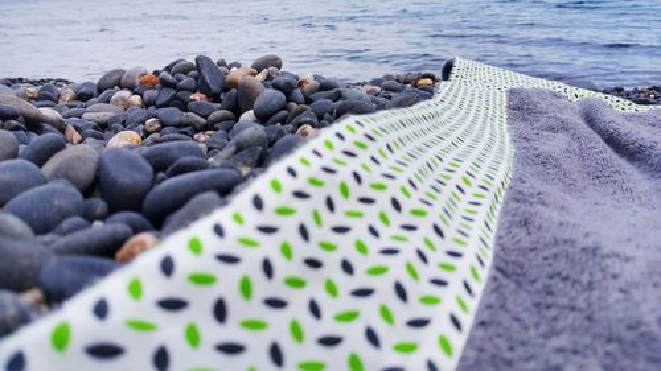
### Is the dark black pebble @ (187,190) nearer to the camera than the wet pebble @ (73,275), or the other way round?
the wet pebble

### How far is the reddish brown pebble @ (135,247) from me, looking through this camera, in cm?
~61.8 centimeters

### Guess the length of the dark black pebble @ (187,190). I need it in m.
~0.082 meters

